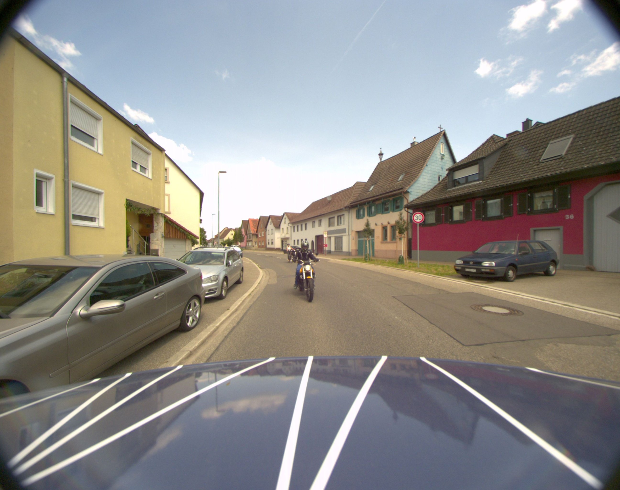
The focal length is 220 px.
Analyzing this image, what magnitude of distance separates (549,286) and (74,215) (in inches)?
624

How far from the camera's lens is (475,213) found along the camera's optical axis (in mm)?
13560

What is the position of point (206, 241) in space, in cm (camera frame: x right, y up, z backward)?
(-2558, 154, -5293)

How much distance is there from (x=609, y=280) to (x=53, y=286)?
14.6 meters

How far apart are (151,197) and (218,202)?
27.0 ft

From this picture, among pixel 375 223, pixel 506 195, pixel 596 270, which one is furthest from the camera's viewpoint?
pixel 375 223

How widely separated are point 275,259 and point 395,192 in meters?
14.1

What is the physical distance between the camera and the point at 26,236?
577 cm

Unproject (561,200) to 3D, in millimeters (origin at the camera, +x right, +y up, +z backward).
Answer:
(11592, 2158, -10097)

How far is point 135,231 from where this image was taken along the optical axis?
12010 mm

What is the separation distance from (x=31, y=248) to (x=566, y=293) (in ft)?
49.0

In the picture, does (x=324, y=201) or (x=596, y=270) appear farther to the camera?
(x=324, y=201)

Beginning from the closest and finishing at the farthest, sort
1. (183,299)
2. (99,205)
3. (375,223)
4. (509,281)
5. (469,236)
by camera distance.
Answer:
1. (183,299)
2. (509,281)
3. (99,205)
4. (469,236)
5. (375,223)

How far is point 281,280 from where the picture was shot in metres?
10.8

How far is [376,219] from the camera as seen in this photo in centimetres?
2247

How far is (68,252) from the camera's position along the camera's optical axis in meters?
6.89

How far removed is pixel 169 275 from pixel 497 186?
50.7 feet

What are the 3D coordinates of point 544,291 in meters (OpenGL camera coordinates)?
(7.04, -1.34, -6.57)

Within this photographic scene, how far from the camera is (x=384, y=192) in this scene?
847 inches

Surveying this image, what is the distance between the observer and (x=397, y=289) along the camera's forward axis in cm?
763

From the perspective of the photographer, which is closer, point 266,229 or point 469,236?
point 469,236

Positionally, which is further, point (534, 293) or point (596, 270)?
point (596, 270)

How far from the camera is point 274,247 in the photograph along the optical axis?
5749 centimetres
